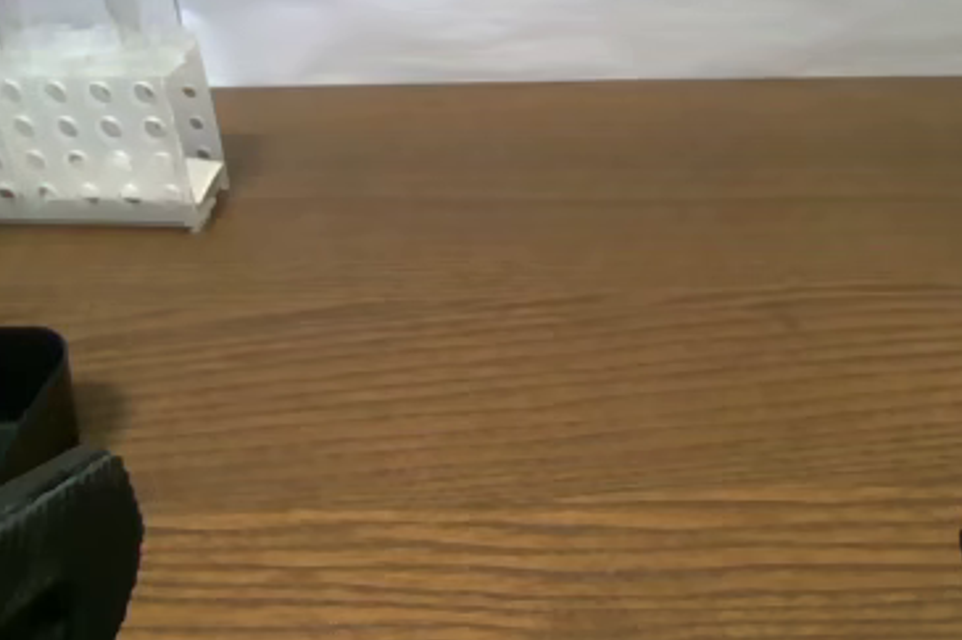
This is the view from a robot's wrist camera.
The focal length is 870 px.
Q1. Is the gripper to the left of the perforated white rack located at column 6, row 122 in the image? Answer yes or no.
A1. no

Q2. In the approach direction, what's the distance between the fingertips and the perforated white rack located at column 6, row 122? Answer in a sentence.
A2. The axial distance from the jaws to the perforated white rack located at column 6, row 122 is 331 millimetres.

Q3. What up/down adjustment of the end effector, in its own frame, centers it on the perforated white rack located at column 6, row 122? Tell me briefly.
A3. It's 80 millimetres down in the gripper's frame.

